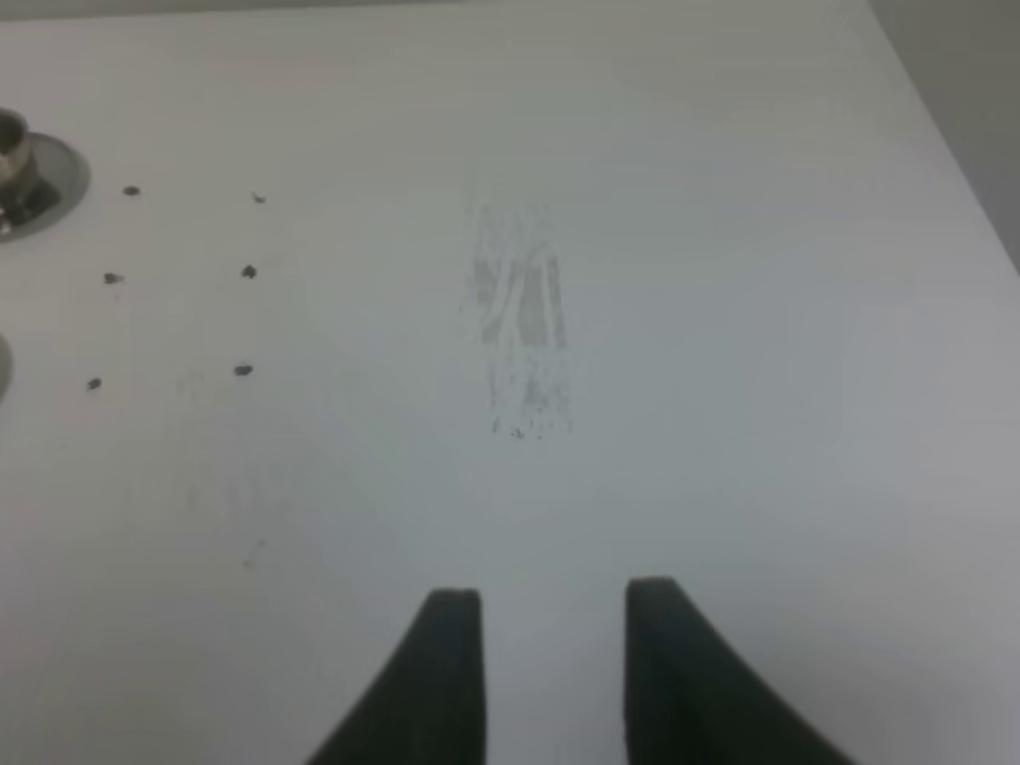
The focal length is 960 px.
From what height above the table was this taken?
13.9 in
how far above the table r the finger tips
9.5 in
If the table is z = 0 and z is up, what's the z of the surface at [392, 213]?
0.0 in
